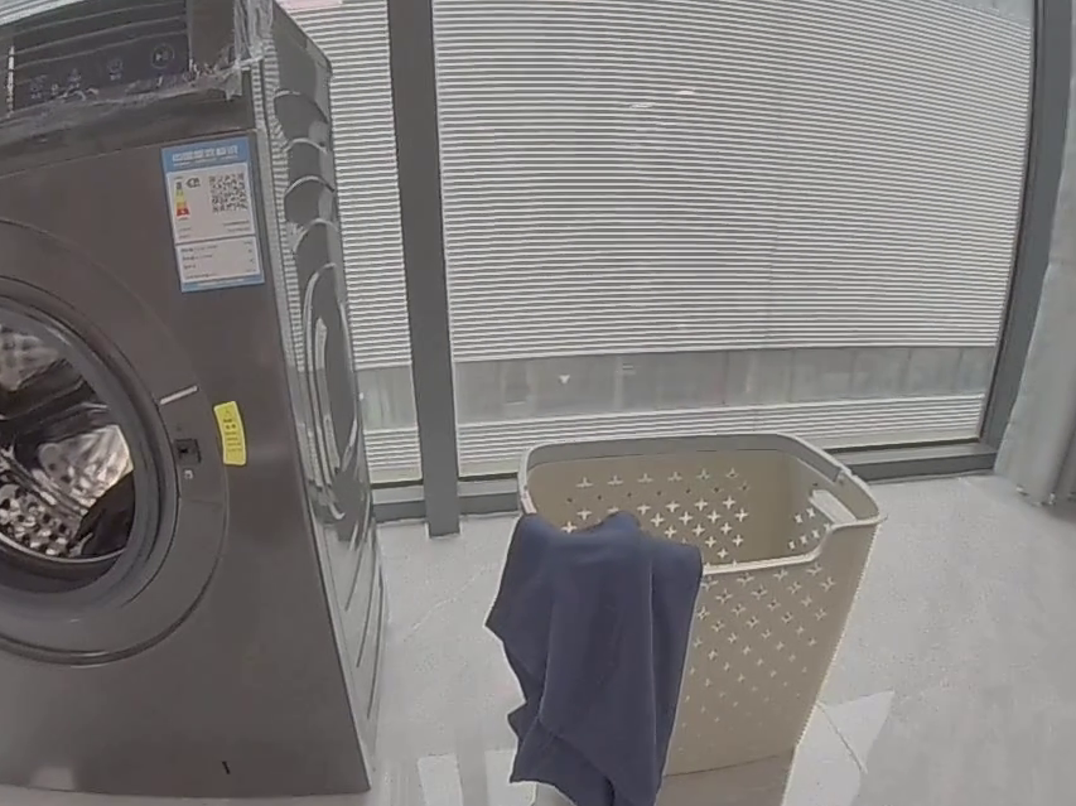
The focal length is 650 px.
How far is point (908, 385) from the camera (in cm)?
147.8
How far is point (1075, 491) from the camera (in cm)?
128.8
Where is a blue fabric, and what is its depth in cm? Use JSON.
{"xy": [590, 616], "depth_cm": 57.4}
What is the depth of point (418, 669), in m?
0.958
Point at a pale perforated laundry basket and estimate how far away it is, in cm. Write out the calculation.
Location: (776, 515)
Endpoints: (696, 436), (713, 768)
Apparent size = √((713 - 696)² + (768 - 436)²) = 332 px
Actual size ≈ 41.6 cm
Distance = focal length · actual size / apparent size = 650 · 41.6 / 332 = 81.4 cm
